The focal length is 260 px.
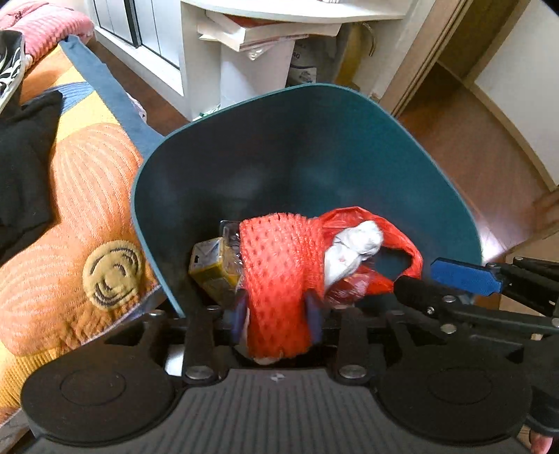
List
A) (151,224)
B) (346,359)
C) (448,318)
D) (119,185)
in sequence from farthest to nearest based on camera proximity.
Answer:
1. (119,185)
2. (151,224)
3. (448,318)
4. (346,359)

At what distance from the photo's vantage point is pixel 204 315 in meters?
0.092

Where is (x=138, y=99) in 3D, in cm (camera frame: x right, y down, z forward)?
(-47.7, -45.7, 72.3)

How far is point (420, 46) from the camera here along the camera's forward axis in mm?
529

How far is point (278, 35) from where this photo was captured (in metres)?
0.399

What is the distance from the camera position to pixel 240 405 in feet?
0.159

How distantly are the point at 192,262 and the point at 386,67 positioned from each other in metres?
0.815

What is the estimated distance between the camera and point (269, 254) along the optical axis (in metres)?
0.146

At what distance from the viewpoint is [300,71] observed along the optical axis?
0.630 meters

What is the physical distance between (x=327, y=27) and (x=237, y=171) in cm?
45.8

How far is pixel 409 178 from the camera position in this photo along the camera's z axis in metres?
0.218

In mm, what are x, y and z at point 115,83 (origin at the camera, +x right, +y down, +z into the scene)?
(-217, -200, 259)

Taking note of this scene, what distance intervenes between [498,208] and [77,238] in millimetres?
1275

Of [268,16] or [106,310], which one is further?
[268,16]

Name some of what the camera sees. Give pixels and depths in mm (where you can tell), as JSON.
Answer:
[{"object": "orange foam net", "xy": [280, 279]}, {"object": "teal trash bin", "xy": [349, 94], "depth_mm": 208}, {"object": "red plastic bag", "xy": [387, 237], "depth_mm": 253}, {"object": "orange cover", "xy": [87, 209], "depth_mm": 189}, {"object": "yellow carton", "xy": [210, 265], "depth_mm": 267}]

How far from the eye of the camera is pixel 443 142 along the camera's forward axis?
2.850 feet

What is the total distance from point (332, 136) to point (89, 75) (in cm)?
33.9

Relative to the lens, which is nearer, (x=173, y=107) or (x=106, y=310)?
(x=106, y=310)
